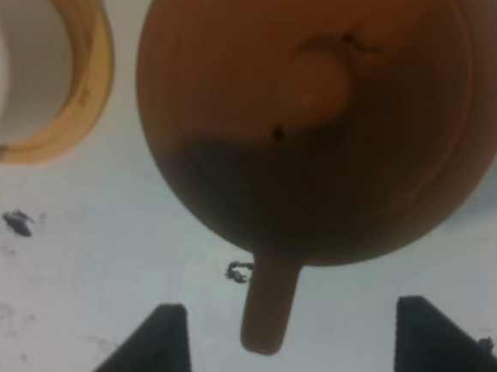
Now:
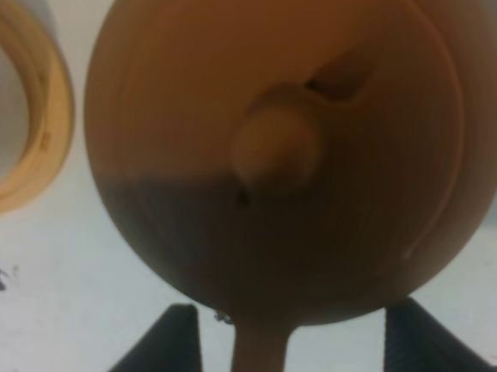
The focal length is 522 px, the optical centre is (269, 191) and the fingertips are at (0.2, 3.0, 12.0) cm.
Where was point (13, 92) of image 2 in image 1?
[61, 48]
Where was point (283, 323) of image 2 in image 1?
[296, 257]
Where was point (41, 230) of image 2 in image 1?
[71, 181]
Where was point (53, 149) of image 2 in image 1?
[91, 104]
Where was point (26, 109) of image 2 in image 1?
[70, 66]
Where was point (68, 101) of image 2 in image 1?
[109, 60]
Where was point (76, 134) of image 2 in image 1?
[115, 90]
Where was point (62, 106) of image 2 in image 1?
[103, 65]
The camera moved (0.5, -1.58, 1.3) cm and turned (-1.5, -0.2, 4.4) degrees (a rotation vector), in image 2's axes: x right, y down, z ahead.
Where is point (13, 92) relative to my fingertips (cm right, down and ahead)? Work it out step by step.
Same point in image 1: (61, 48)
Lens distortion: small
Without the rotation = (61, 48) rotated by (1.5, 0.2, -4.4) degrees = (51, 50)
Shift in y = 50 − 92 = -42 px
Pixels from centre = 50 − 191 = -141 px
Depth = (focal length × move down − pixels from centre × move ahead) ÷ shift = (522 × (-1.58) − (-141) × 1.3) ÷ (-42) = (-824.76 − (-183.3)) ÷ (-42) = -641.46 ÷ (-42) = 15.3 cm
Right of the camera = (x − centre x) × depth ÷ focal length = (13 − 269) × 15.3 ÷ 522 = -7.5 cm
Down from the camera = (y − centre y) × depth ÷ focal length = (92 − 191) × 15.3 ÷ 522 = -2.9 cm
Offset = (right, down, depth) − fingertips = (-7.5, -2.9, 15.3) − (0.2, 3.0, 12.0) = (-7.7, -5.9, 3.3) cm
Would the fingertips close on that exact spot? no
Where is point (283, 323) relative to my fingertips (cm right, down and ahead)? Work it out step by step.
Same point in image 1: (296, 257)
Lens distortion: small
Without the rotation = (296, 257) rotated by (1.5, 0.2, -4.4) degrees = (302, 241)
Shift in y = 241 − 323 = -82 px
Pixels from centre = 241 − 191 = 50 px
Depth = (focal length × move down − pixels from centre × move ahead) ÷ shift = (522 × (-1.58) − 50 × 1.3) ÷ (-82) = (-824.76 − 65) ÷ (-82) = -889.76 ÷ (-82) = 10.9 cm
Right of the camera = (x − centre x) × depth ÷ focal length = (283 − 269) × 10.9 ÷ 522 = 0.3 cm
Down from the camera = (y − centre y) × depth ÷ focal length = (323 − 191) × 10.9 ÷ 522 = 2.8 cm
Offset = (right, down, depth) − fingertips = (0.3, 2.8, 10.9) − (0.2, 3.0, 12.0) = (0.1, -0.2, -1.1) cm
Would the fingertips close on that exact spot? yes
